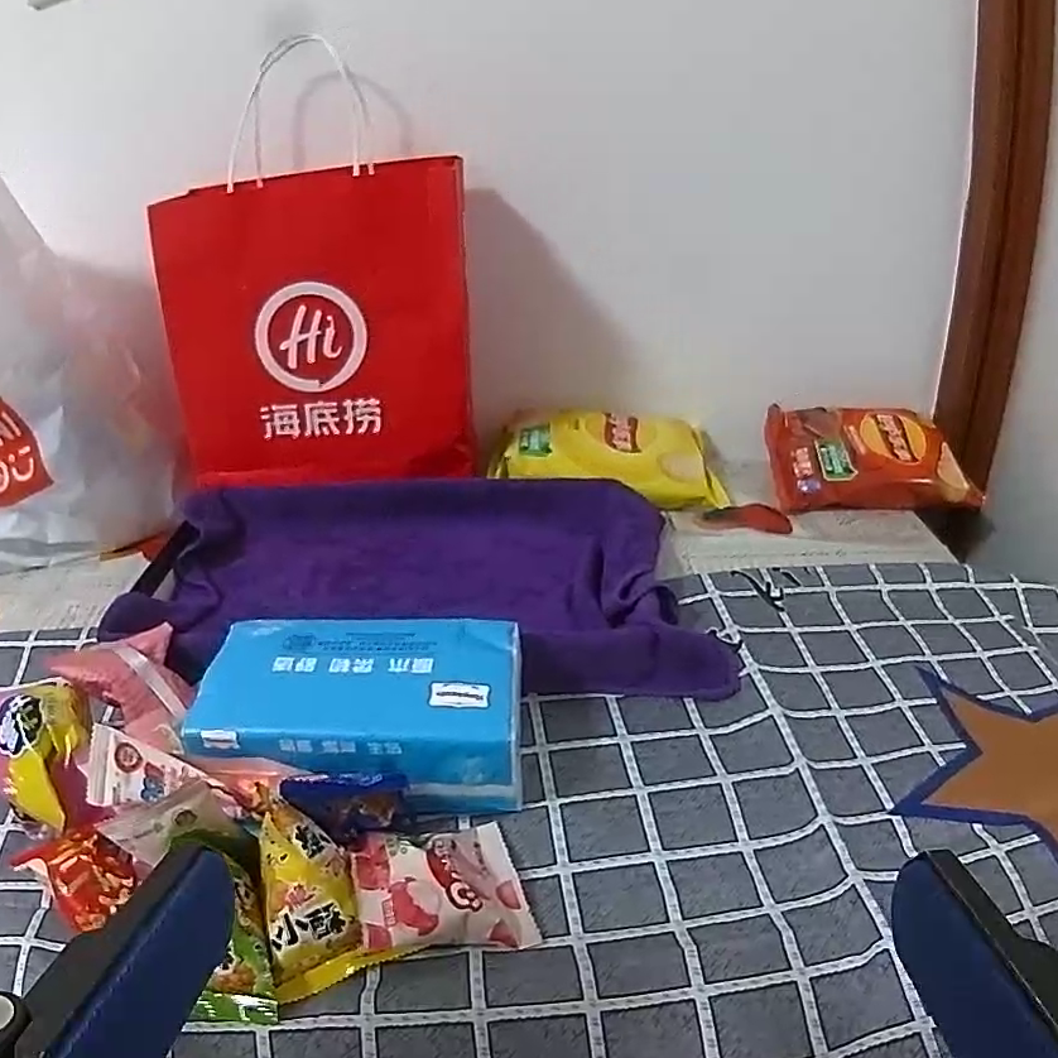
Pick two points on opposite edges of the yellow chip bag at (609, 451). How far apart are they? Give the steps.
Physical span ~ 16.8 cm
Edges: (509, 433), (712, 471)
Span in the image = sqrt((712 - 509)**2 + (471 - 433)**2) = 207 px
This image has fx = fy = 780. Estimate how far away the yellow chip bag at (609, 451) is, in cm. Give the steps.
Depth = focal length * physical span / span in the image = 780 * 16.8 / 207 = 63.3 cm
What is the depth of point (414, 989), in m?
0.276
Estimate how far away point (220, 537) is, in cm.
54.1
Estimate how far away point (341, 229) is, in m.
0.467
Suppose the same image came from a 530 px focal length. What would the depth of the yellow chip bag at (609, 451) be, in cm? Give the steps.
Depth = focal length * physical span / span in the image = 530 * 16.8 / 207 = 43.0 cm
